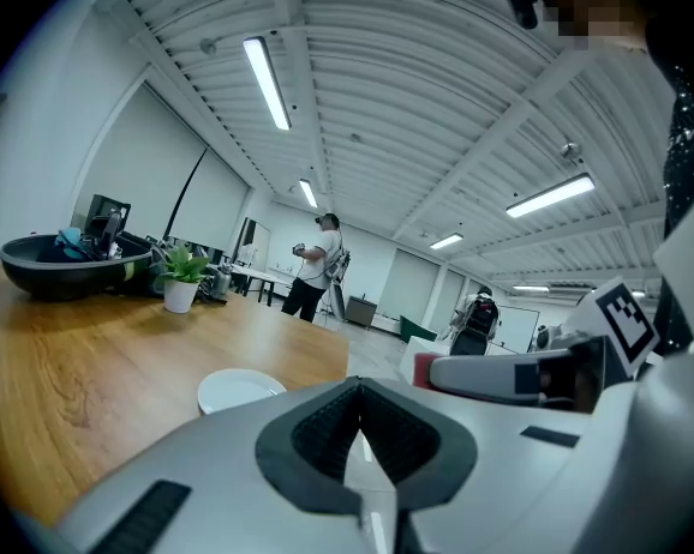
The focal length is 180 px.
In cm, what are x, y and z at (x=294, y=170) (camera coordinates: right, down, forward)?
(-108.1, -218.2, 340.8)

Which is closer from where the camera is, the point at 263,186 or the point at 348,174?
the point at 348,174

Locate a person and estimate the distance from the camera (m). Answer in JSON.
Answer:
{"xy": [317, 263], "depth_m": 1.978}

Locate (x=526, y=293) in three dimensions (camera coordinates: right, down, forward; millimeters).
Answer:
(4965, 382, 3712)

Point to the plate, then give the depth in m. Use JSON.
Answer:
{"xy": [238, 389], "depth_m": 0.260}

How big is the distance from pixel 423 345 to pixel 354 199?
3.202m

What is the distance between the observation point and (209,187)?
9.650ft

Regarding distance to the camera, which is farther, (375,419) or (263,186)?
(263,186)

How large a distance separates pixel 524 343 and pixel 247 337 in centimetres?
428.0

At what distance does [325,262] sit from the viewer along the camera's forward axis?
1997 millimetres

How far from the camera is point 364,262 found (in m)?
4.668

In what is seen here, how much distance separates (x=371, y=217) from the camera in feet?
14.328

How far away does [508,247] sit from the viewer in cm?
284.0

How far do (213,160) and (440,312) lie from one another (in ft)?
20.325

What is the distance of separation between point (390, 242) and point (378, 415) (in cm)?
486.1

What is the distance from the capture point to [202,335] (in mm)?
382

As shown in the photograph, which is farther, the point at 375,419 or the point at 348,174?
the point at 348,174

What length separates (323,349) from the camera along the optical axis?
0.590m

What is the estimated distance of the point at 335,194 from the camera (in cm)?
387.7
